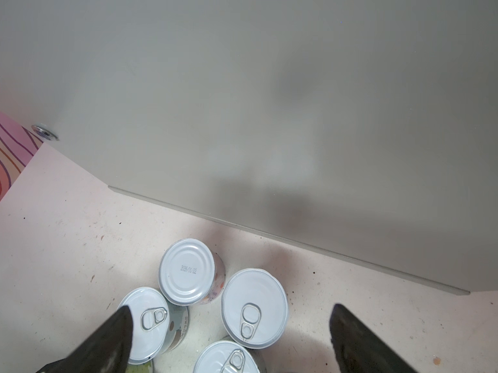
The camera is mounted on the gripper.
**how wide is the lid @ column 254, row 302, more than 9.7 centimetres? True or false?**
false

